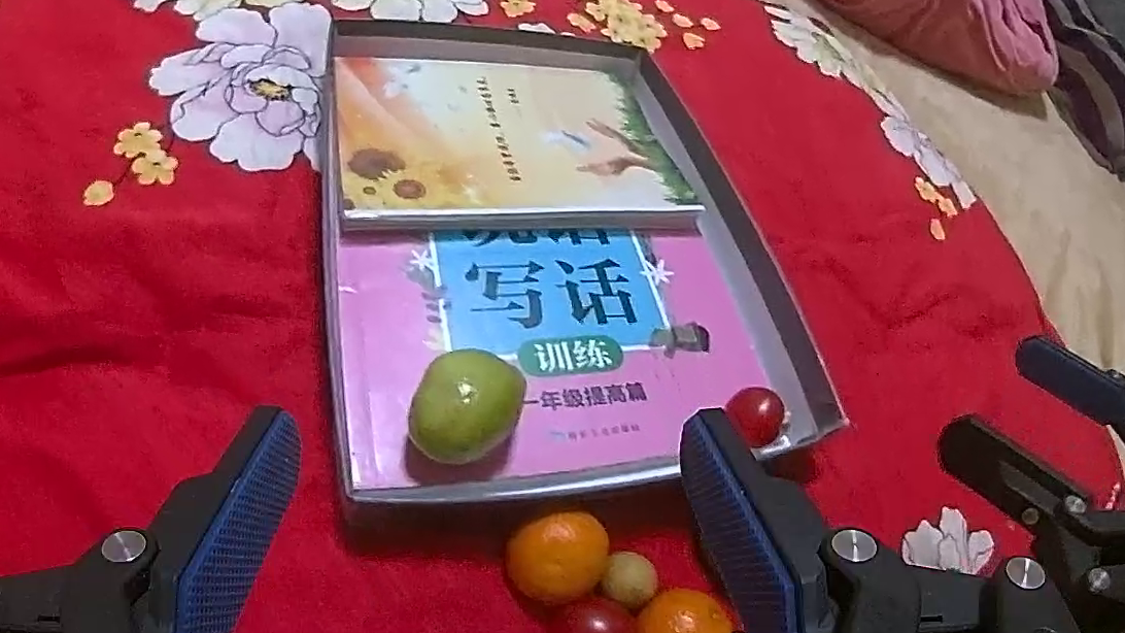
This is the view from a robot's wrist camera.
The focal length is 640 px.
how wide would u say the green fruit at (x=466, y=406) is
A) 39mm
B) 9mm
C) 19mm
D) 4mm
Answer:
A
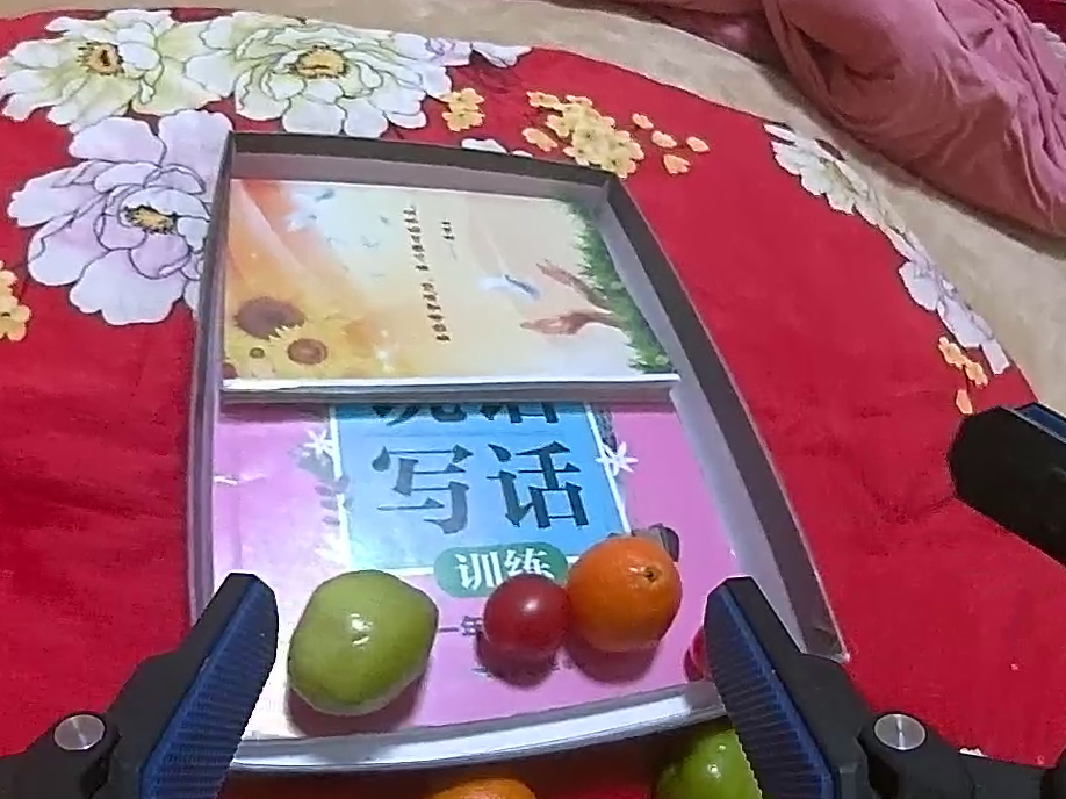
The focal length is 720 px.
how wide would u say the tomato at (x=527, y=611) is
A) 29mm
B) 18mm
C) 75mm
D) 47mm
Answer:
A
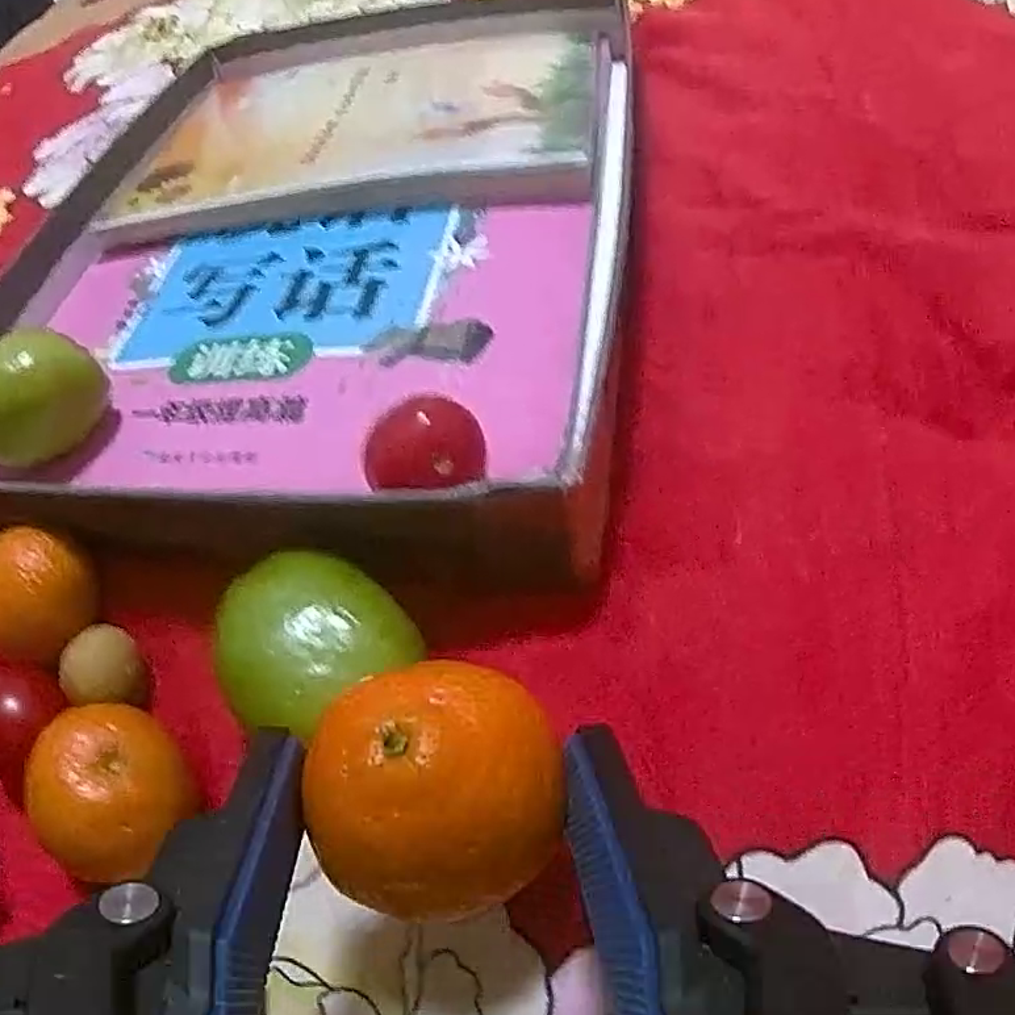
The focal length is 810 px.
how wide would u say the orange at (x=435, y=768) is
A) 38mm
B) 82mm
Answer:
A
